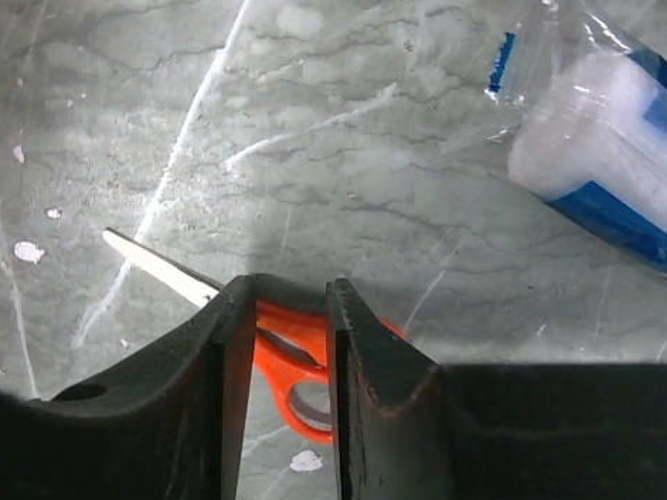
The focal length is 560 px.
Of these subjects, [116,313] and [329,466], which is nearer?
[116,313]

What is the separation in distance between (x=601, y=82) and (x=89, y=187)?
121 mm

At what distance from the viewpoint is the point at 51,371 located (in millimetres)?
172

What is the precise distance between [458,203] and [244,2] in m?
0.070

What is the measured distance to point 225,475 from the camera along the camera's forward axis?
109 mm

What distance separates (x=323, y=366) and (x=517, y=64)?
3.76 inches

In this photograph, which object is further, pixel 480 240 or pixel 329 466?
pixel 329 466

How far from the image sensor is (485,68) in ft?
0.410

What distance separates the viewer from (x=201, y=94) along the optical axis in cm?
13.0

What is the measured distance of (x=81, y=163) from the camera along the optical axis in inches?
5.51

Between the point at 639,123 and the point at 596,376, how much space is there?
8.3 cm

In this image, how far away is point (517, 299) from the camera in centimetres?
15.1

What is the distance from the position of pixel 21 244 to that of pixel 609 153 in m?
0.147

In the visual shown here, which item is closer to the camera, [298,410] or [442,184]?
[442,184]

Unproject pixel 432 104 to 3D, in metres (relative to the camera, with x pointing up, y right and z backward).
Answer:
(0.034, 0.023, -0.129)

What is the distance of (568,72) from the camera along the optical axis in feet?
0.344

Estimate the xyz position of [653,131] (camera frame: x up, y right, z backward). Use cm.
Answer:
(2.2, 5.8, -10.2)

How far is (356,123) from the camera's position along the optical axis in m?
0.132

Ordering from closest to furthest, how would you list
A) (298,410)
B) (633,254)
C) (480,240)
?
(633,254)
(480,240)
(298,410)

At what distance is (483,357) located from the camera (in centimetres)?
16.0

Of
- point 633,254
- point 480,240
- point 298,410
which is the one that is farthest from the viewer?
point 298,410

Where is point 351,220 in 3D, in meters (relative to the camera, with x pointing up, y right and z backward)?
(0.008, 0.005, -0.143)
